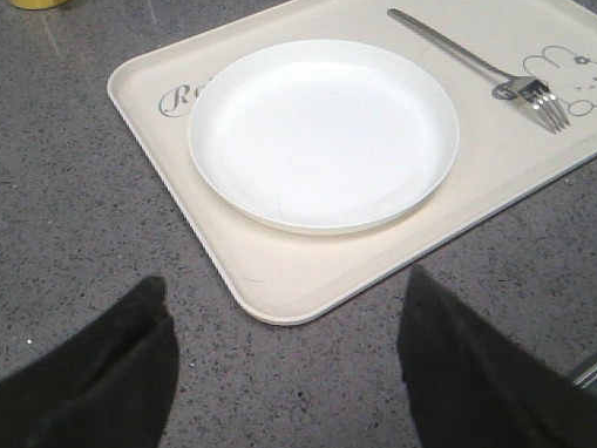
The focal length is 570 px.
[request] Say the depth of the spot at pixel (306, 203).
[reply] roughly 0.366m
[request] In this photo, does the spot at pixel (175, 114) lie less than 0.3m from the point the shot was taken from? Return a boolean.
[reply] false
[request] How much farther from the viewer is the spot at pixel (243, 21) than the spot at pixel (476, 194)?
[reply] roughly 0.104m
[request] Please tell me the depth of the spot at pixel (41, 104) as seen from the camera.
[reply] roughly 0.433m
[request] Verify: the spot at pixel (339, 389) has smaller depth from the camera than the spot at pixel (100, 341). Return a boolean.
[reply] false
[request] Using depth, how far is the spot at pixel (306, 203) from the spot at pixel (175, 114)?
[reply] roughly 0.130m
